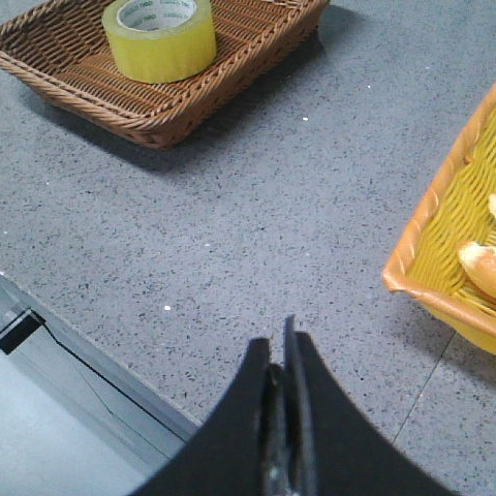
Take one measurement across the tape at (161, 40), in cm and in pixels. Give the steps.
Physical span ≈ 10.6 cm
Edge pixels: (109, 41), (215, 41)
Apparent span = 215 - 109 = 106 px
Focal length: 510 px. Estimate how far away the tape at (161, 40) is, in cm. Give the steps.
Depth = focal length * physical span / apparent span = 510 * 10.6 / 106 = 51.0 cm
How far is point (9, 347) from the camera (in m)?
0.614
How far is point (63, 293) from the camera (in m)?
0.381
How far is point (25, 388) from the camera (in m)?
1.197
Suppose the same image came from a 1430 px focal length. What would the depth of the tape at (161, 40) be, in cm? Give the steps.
Depth = focal length * physical span / apparent span = 1430 * 10.6 / 106 = 143.0 cm
